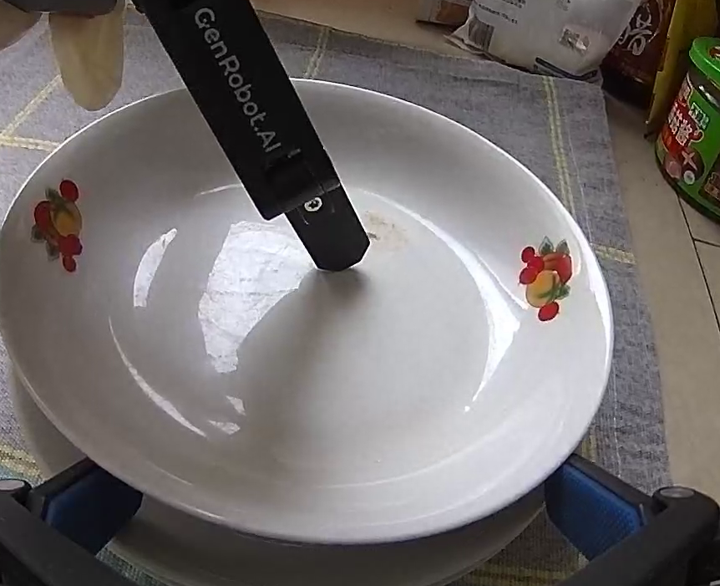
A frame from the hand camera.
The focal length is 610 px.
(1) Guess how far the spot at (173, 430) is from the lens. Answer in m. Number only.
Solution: 0.144
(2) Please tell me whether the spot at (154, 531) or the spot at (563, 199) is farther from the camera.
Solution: spot at (563, 199)
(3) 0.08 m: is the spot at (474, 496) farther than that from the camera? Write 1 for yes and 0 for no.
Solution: 1
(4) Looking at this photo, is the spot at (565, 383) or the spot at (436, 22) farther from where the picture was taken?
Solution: spot at (436, 22)
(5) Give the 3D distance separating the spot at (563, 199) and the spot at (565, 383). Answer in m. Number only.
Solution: 0.179
